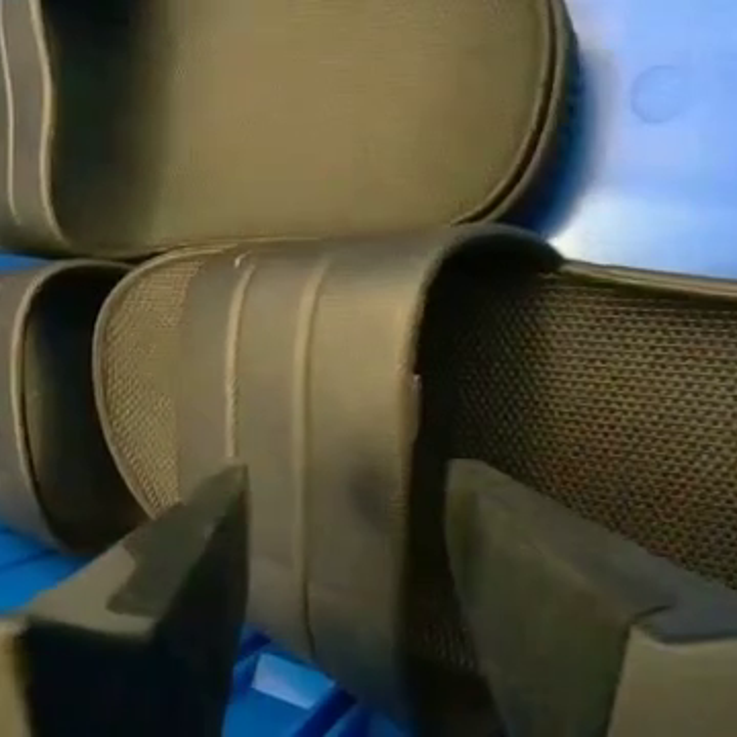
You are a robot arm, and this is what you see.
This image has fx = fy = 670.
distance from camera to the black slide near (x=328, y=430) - 4.6 in
